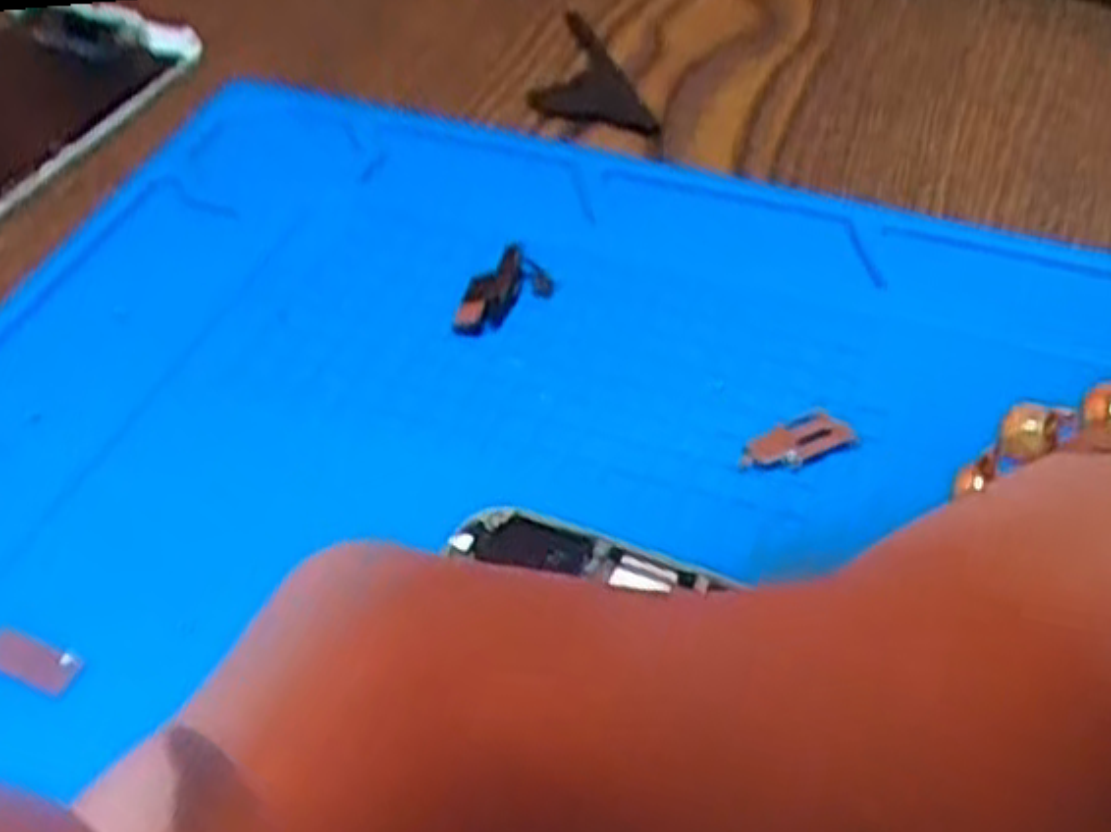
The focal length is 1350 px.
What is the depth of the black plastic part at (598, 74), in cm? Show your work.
Edges: (566, 10), (659, 138)
True size ≈ 3.9 cm
Apparent size = √((659 − 566)² + (138 − 10)²) = 158 px
Distance = focal length × true size / apparent size = 1350 × 3.9 / 158 = 33.3 cm
